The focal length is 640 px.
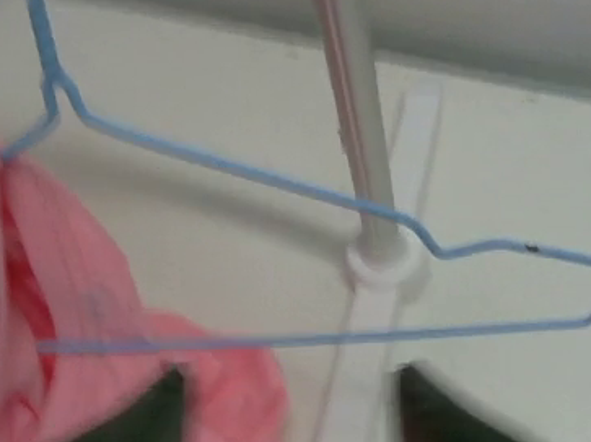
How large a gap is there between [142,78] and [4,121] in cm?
14.5

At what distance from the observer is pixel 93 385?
0.305 metres

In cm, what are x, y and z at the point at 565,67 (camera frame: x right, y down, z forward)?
(24.9, -14.1, 60.0)

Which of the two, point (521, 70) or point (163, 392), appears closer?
point (163, 392)

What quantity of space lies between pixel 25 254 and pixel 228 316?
8.56 inches

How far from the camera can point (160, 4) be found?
0.781m

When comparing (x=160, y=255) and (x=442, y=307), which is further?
(x=160, y=255)

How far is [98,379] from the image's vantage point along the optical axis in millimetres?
306

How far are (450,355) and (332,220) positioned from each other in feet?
0.474

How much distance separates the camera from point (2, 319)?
0.266 m

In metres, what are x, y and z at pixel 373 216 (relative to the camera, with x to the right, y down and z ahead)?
(0.049, -0.002, 0.408)

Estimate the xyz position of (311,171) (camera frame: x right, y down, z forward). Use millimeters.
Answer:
(14, -41, 542)

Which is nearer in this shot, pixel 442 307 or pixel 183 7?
pixel 442 307

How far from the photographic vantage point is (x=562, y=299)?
1.420 ft

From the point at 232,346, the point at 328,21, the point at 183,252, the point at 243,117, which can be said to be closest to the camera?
the point at 328,21

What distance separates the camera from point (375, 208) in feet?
1.300

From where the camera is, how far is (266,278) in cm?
48.3

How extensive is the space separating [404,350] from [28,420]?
24.0cm

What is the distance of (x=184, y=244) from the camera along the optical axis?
1.692 feet

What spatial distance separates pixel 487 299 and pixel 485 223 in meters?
0.067

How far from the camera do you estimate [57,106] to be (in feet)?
2.084

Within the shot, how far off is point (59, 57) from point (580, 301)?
1.880ft

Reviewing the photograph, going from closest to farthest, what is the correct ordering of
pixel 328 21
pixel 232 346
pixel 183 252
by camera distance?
pixel 328 21
pixel 232 346
pixel 183 252
